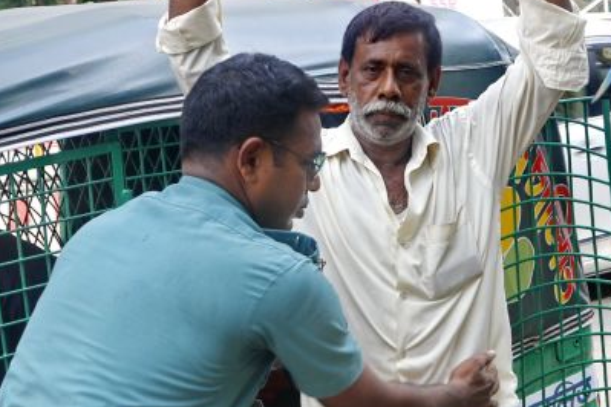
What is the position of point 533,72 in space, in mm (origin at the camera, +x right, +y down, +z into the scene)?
(489, -281, 2968)

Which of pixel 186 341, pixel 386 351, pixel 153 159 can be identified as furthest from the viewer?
pixel 153 159

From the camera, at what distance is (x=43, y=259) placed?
3.04 m

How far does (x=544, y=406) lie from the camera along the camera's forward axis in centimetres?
339

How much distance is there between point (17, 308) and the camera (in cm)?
290

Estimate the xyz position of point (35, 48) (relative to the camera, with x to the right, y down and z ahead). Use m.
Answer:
(-0.54, -0.31, 2.87)

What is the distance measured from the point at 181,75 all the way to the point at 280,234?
0.73 m

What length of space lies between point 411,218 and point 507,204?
2.38 ft

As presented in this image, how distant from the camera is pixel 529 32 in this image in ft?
9.71

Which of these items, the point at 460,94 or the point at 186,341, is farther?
the point at 460,94

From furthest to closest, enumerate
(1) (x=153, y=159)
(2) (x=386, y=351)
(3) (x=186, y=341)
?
(1) (x=153, y=159) > (2) (x=386, y=351) > (3) (x=186, y=341)

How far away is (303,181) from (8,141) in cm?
59

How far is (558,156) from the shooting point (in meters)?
3.70

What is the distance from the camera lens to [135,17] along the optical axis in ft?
10.7

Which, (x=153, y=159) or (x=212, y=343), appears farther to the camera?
(x=153, y=159)

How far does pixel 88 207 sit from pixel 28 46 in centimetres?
42

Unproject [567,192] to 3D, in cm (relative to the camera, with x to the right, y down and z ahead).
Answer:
(68, -3, 360)

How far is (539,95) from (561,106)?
0.38 metres

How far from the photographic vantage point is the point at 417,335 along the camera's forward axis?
286 centimetres

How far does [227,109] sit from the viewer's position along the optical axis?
7.49 feet

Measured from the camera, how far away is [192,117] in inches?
91.7

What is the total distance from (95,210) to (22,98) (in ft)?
1.54

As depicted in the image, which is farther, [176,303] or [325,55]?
[325,55]
